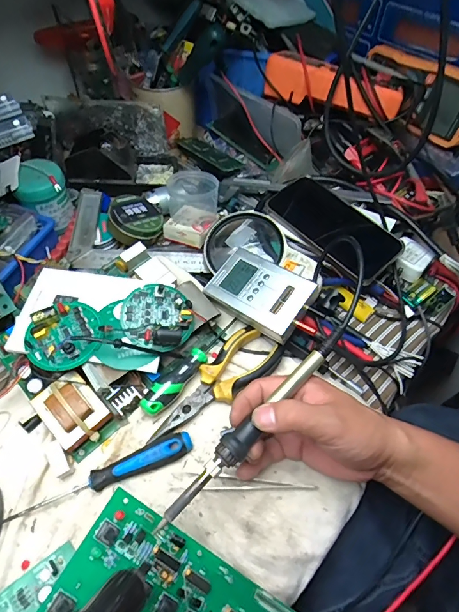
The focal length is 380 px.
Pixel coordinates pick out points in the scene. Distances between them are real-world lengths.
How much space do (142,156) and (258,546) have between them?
1.707 ft

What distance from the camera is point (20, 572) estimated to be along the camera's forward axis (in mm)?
306

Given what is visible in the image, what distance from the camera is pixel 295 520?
333 millimetres

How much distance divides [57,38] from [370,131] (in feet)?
1.391

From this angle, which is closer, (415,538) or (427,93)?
(415,538)

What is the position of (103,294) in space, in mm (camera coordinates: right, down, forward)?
(-129, -12, 394)

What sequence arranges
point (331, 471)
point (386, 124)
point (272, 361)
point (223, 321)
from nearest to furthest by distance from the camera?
point (331, 471)
point (272, 361)
point (223, 321)
point (386, 124)

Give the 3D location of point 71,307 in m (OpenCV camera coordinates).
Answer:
(-0.155, 0.002, 0.378)

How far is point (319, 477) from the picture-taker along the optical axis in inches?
13.58

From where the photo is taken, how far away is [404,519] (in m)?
0.365

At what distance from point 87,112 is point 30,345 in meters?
0.345

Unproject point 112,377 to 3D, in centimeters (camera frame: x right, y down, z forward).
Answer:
(-11.0, 6.7, 36.0)

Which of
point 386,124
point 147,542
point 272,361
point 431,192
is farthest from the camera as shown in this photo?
point 431,192

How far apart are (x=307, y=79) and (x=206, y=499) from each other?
49.4 centimetres

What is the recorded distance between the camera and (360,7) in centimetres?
52.6

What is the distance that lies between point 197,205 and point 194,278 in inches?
5.16

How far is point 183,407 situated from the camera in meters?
0.368

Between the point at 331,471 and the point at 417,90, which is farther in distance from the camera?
the point at 417,90

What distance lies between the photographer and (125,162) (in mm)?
528

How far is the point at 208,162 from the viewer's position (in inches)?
21.41

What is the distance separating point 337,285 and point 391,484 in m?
0.224

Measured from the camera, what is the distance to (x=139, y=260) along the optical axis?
44.4 centimetres

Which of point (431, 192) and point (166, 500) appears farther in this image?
point (431, 192)
